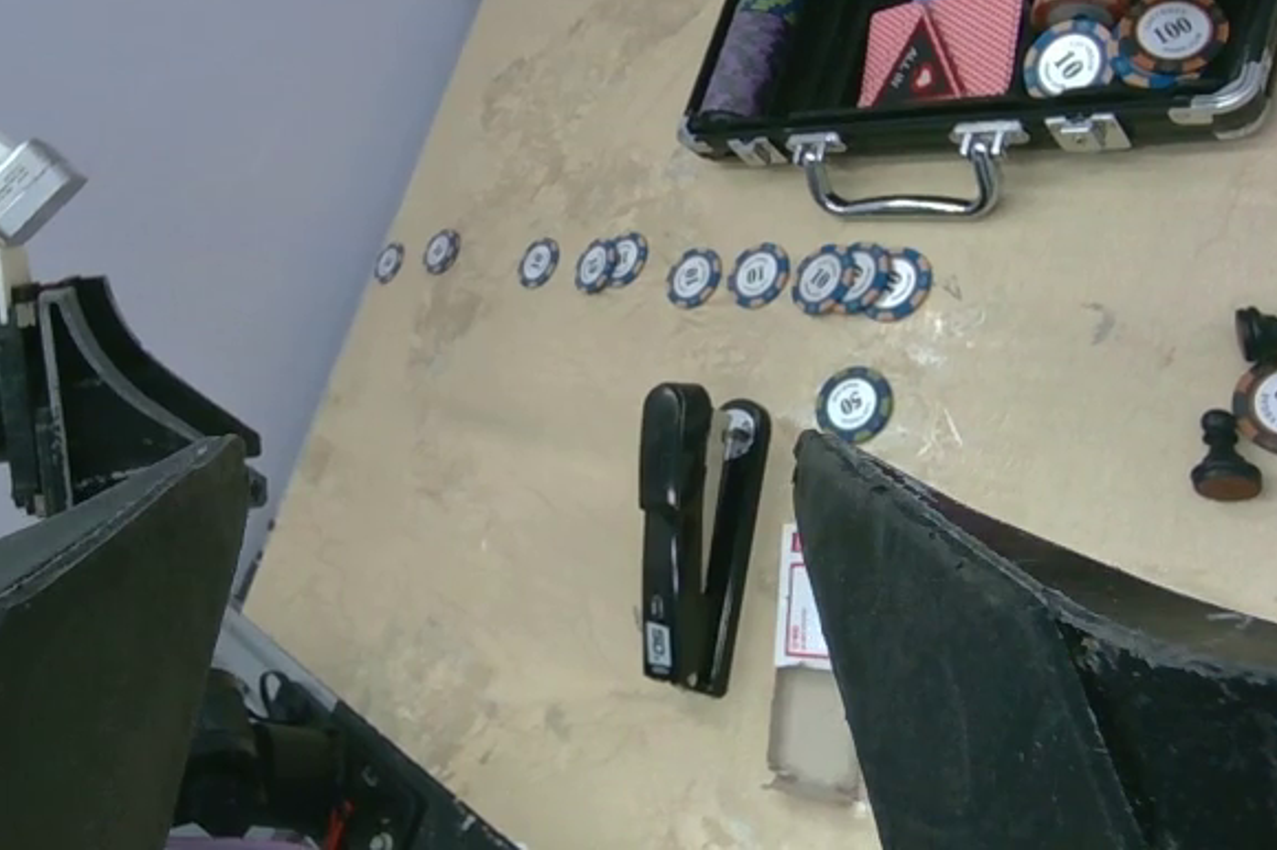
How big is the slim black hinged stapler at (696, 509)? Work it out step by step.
True size: about 13.8 cm
Endpoints: (677, 684), (709, 400)
Size in the image = sqrt((709 - 677)^2 + (684 - 400)^2) = 286 px
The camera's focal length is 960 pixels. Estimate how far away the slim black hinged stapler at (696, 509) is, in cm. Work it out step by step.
Depth = focal length * true size / size in the image = 960 * 13.8 / 286 = 46.3 cm
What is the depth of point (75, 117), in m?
0.788
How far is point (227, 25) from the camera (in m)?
0.855
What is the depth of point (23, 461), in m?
0.382
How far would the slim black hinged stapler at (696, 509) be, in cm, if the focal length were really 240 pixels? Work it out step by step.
Depth = focal length * true size / size in the image = 240 * 13.8 / 286 = 11.6 cm
